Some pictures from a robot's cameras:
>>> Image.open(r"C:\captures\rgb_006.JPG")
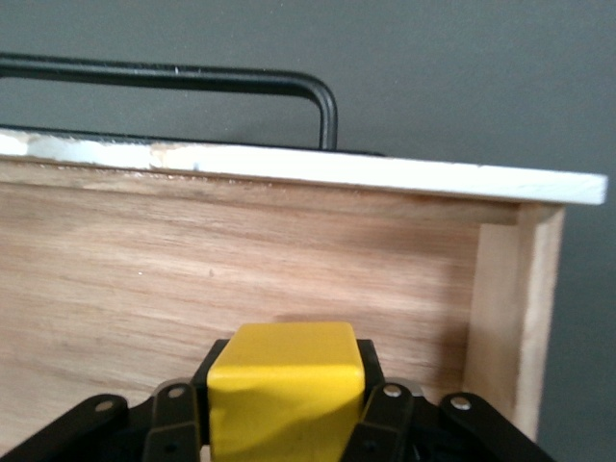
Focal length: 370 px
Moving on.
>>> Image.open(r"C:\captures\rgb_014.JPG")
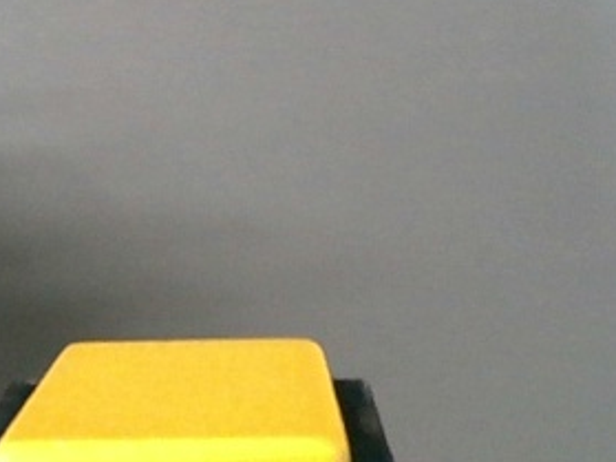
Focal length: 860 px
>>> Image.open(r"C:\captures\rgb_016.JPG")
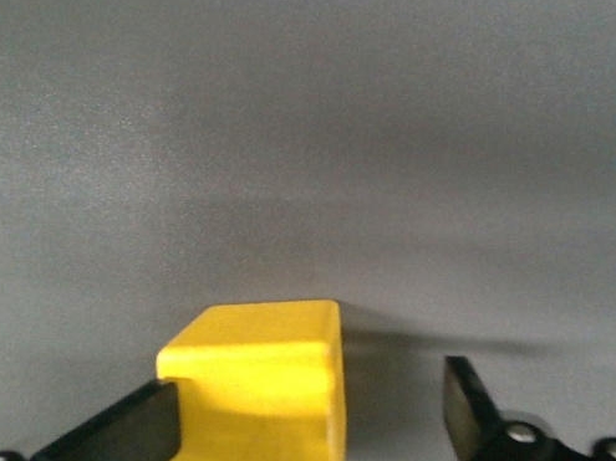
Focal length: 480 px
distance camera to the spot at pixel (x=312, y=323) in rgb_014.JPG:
0.620 meters
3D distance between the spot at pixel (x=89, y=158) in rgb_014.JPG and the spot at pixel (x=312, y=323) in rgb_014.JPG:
0.197 meters
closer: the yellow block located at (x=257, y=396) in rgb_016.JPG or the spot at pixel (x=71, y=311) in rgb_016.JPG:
the yellow block located at (x=257, y=396) in rgb_016.JPG
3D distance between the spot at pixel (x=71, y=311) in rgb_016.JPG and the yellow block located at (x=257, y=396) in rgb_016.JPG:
0.093 meters
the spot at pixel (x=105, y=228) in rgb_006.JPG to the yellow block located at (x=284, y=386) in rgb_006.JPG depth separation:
0.065 meters
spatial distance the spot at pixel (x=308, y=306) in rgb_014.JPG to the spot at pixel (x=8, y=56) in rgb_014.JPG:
0.276 meters
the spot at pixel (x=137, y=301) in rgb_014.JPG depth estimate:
0.625 meters
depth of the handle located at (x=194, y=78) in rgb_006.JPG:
0.159 meters
